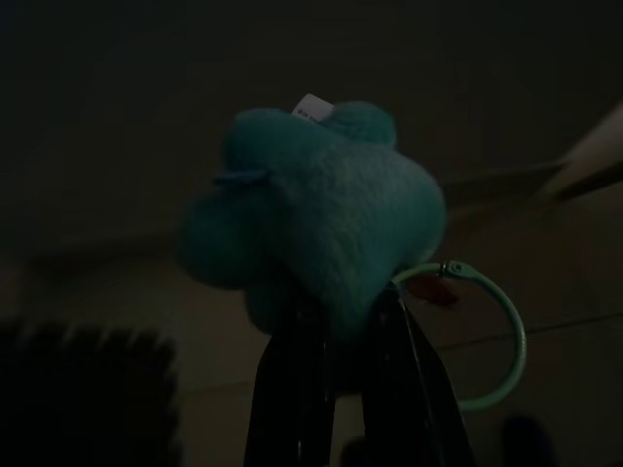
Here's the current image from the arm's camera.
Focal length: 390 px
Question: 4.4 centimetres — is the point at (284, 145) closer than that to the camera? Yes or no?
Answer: No

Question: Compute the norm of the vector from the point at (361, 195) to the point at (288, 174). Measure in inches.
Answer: 0.8 inches

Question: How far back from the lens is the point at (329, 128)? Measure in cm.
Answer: 11.4 centimetres

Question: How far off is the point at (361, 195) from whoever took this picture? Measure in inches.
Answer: 3.5 inches

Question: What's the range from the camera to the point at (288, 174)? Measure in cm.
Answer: 9.8 centimetres

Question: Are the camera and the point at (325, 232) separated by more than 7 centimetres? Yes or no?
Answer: Yes

